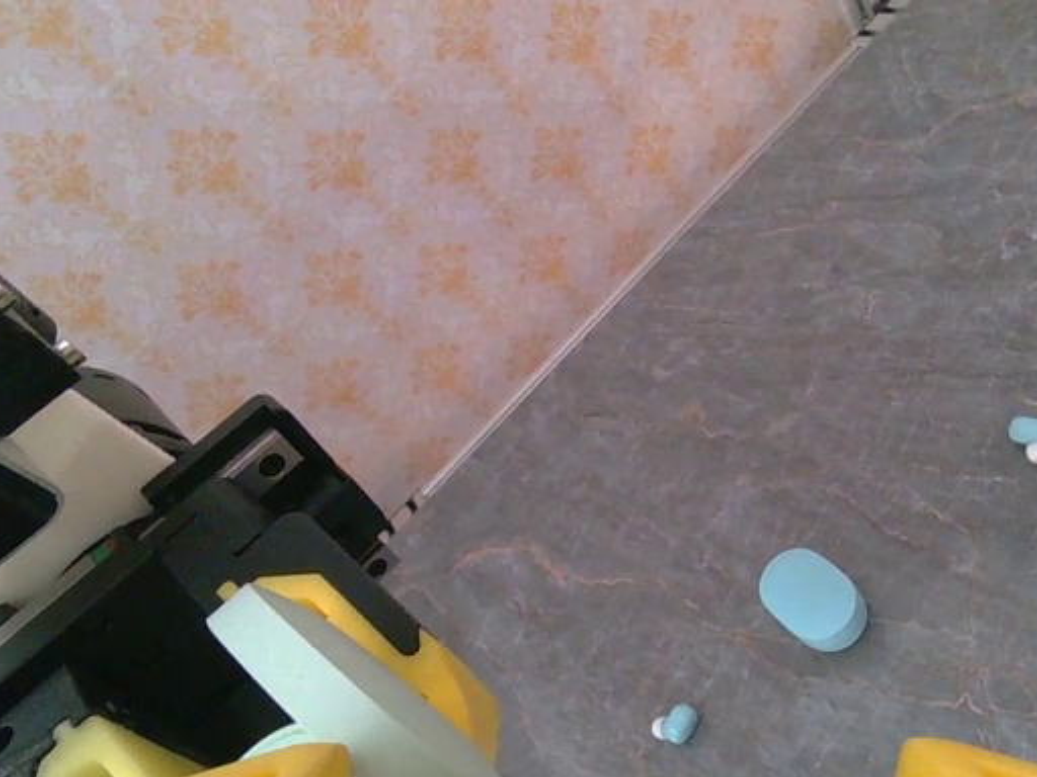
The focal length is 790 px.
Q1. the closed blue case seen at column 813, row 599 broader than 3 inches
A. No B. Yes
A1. A

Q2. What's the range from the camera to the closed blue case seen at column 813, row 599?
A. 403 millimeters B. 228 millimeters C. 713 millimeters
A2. A

